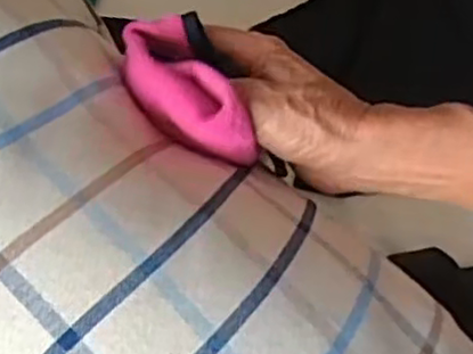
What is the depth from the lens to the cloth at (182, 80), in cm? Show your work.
Edge pixels: (161, 18), (241, 166)
Physical span across the line of sight ≈ 8.7 cm
Span in pixels = √((241 - 161)² + (166 - 18)²) = 168 px
Focal length ≈ 780 px
Depth = focal length × physical span / span in pixels = 780 × 8.7 / 168 = 40.4 cm
